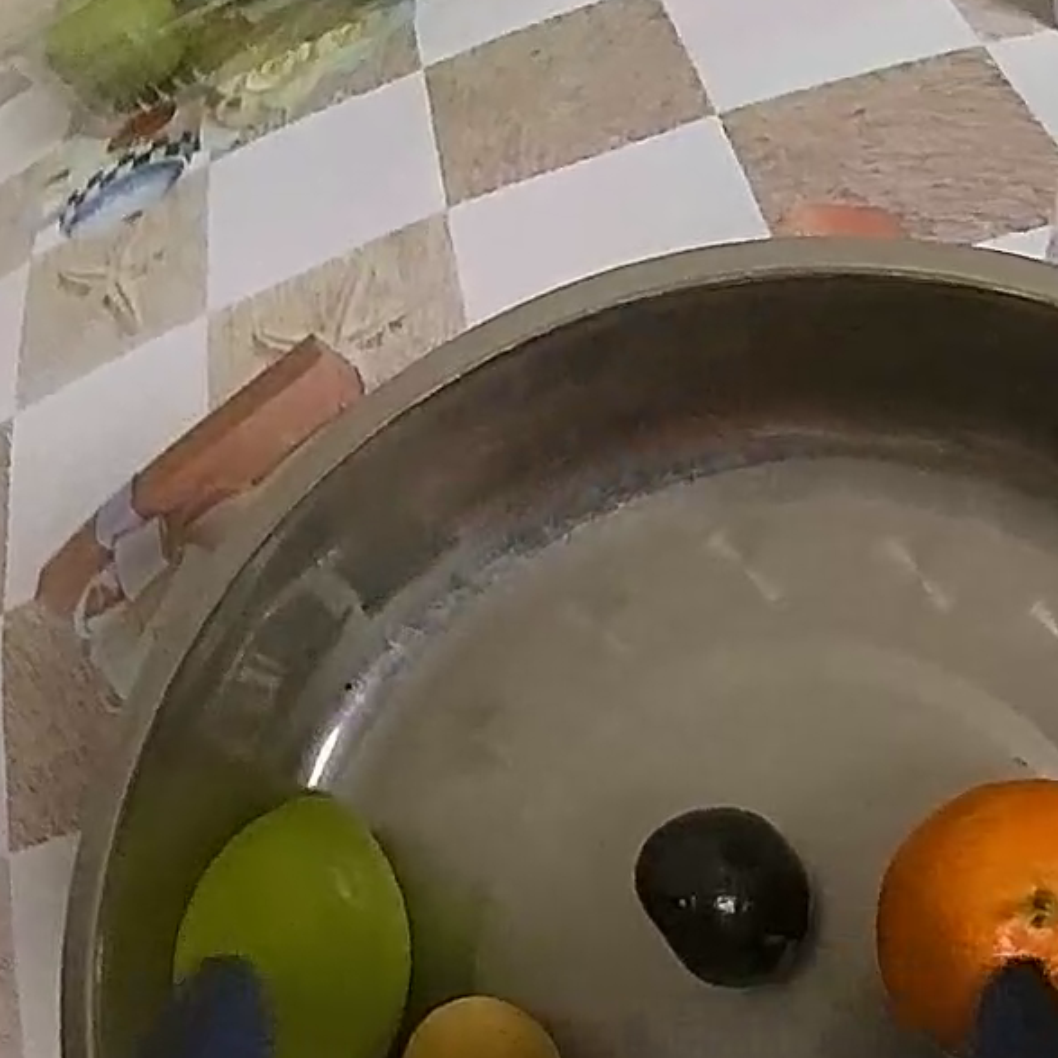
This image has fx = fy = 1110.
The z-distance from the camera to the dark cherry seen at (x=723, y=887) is 15.4 centimetres.
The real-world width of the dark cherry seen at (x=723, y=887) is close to 2.3 centimetres.
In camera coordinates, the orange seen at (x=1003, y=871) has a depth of 13.2 centimetres.
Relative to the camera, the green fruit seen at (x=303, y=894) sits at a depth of 16.6 centimetres.
